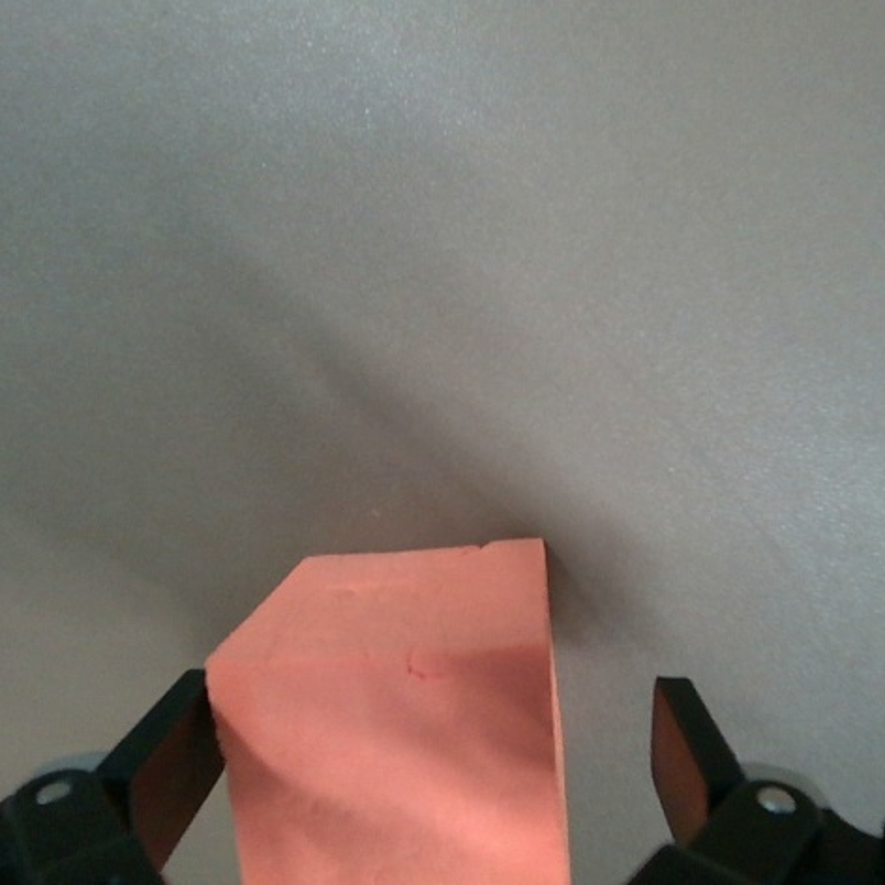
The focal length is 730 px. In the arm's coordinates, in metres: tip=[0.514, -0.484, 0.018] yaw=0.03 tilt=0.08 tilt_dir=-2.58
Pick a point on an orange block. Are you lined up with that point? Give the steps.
Orange block: at (394, 728)
Where the gripper would land: (440, 717)
Error right in the picture ≈ -0.004 m
Error up in the picture ≈ 0.016 m
Picture right, in the arm's axes = (cos(yaw), sin(yaw)) = (cos(0.03), sin(0.03)) = (1.000, 0.030)
Picture up, in the arm's axes = (-sin(yaw), cos(yaw)) = (-0.030, 1.000)
Move = error right × picture right + error up × picture up = -0.004 × (1.000, 0.030) + 0.016 × (-0.030, 1.000) = (-0.004, 0.016) m
Target = tip + move = (0.514, -0.484) + (-0.004, 0.016) = (0.510, -0.468) m
Distance to move = √((-0.004)² + 0.016²) = 0.016 m
Lined up (within 0.02 m)? 0.016 < 0.02, so yes
